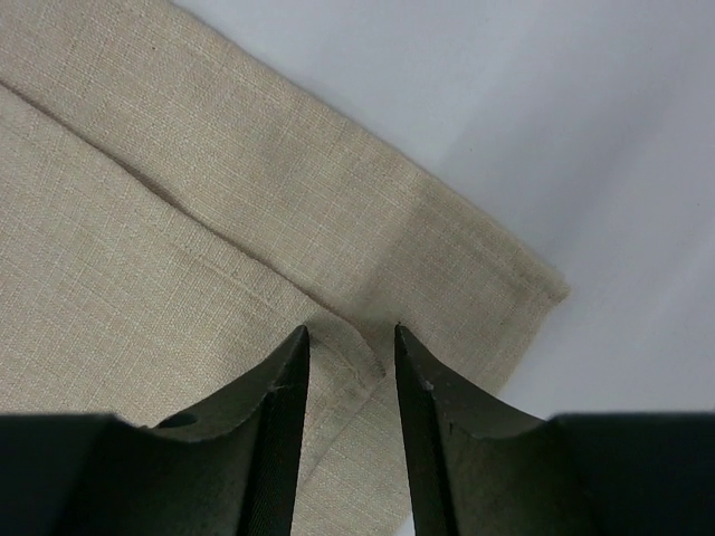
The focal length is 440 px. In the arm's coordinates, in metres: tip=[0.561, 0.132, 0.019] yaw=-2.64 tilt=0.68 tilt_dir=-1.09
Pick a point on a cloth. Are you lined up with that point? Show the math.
Cloth: pixel (276, 218)
Going straight down, the gripper lands at: (349, 325)
Offset right in the image: about -0.024 m
Offset up in the image: about 0.038 m
Image right, in the arm's axes = (cos(yaw), sin(yaw)) = (cos(-2.64), sin(-2.64)) = (-0.877, -0.481)
Image up, in the arm's axes = (-sin(yaw), cos(yaw)) = (0.481, -0.877)
Move = offset right * image right + offset up * image up = -0.024 * (-0.877, -0.481) + 0.038 * (0.481, -0.877) = (0.039, -0.022) m
Target = tip + move = (0.561, 0.132) + (0.039, -0.022) = (0.600, 0.110) m
Length of the move = sqrt(0.039^2 + (-0.022)^2) = 0.045 m
Lined up (within 0.02 m)? 0.045 >= 0.02, so no
